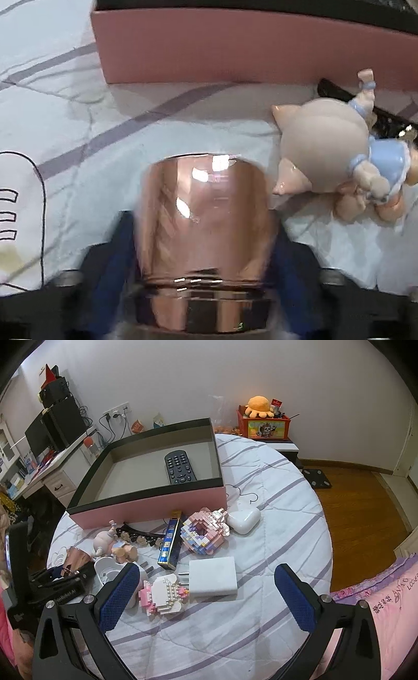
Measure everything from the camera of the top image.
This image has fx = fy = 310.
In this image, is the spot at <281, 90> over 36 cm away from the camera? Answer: No
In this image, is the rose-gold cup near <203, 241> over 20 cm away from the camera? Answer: No
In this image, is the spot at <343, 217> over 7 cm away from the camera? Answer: Yes
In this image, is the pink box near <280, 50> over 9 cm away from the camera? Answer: Yes
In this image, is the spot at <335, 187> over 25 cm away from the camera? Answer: No
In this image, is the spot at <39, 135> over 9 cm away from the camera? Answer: Yes
